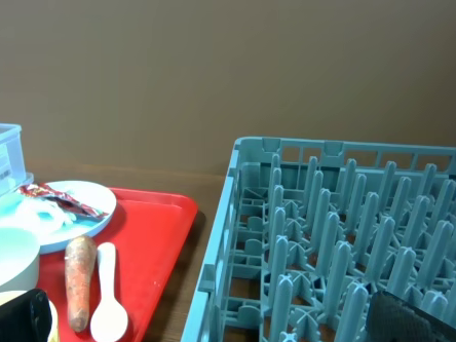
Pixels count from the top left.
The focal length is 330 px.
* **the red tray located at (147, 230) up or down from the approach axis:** down
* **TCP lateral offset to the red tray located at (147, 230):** left: 0.088 m
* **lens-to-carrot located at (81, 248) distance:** 0.375 m
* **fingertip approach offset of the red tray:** 0.324 m
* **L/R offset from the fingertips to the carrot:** left: 0.145 m
